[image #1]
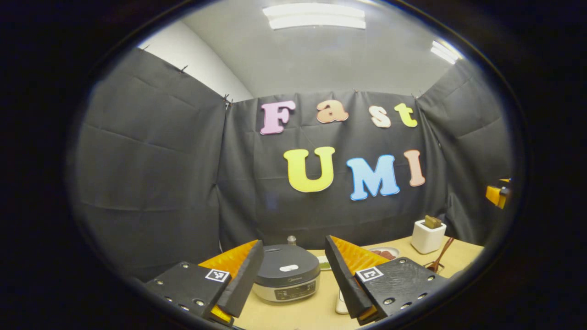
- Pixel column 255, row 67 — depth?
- 2.05 metres
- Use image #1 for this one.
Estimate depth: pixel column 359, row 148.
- 0.98 metres
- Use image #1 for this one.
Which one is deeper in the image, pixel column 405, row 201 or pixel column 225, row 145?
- pixel column 225, row 145
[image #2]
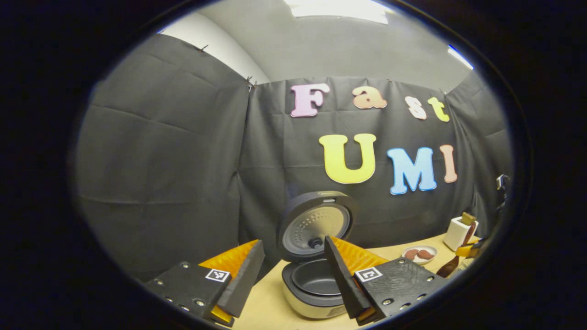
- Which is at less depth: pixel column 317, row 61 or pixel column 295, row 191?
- pixel column 295, row 191
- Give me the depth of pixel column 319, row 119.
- 0.93 metres
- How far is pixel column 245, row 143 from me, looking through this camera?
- 0.99 metres
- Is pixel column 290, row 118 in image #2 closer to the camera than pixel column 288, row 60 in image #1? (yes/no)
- yes
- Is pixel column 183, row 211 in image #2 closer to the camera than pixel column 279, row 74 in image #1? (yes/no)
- yes
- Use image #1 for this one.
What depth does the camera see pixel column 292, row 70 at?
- 2.16 metres
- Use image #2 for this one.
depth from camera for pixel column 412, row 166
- 0.71 metres
